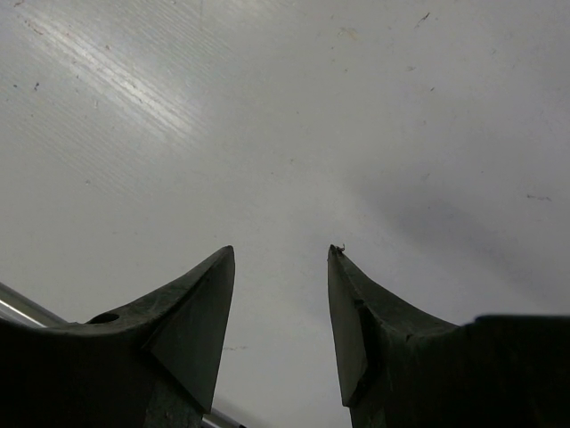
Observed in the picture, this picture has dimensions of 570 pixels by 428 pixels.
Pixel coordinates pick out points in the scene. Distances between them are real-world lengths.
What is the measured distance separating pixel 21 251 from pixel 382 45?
333 millimetres

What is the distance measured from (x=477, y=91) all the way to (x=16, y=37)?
0.32 m

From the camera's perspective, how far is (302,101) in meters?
0.24

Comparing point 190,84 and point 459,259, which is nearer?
point 190,84

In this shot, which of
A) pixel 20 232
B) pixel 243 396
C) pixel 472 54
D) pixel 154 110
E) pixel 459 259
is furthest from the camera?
pixel 243 396

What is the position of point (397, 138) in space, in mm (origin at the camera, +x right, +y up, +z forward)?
(74, 51, 244)

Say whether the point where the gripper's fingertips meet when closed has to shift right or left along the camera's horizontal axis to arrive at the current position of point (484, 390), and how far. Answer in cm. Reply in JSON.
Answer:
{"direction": "right", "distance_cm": 2.4}

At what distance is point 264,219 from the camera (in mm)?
273

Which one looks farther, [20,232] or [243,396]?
[243,396]

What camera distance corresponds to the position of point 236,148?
0.837ft

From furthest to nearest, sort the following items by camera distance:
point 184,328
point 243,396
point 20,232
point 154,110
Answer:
point 243,396, point 20,232, point 154,110, point 184,328

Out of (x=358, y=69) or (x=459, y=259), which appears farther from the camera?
(x=459, y=259)

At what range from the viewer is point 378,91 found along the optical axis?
0.770 ft

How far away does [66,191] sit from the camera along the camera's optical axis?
0.908 ft

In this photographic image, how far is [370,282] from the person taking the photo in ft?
0.34

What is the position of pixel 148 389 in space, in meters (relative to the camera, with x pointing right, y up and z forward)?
(-0.027, -0.033, 0.065)

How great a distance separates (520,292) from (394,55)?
0.686ft

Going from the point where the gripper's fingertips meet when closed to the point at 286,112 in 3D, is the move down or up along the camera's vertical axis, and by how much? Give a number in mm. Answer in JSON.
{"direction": "up", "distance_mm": 88}

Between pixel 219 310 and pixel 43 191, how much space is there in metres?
0.24

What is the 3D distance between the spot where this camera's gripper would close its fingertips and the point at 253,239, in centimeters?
13.2

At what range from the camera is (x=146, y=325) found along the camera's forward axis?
0.229 ft

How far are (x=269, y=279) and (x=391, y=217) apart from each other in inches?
4.34

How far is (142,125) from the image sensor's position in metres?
0.26

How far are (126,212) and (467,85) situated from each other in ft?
0.87

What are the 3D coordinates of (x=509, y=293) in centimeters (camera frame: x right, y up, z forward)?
(17.4, -6.5, 27.8)

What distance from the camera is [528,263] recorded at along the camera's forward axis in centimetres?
26.8

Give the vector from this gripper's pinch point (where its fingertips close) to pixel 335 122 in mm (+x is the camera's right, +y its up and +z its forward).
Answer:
(35, 81, 95)
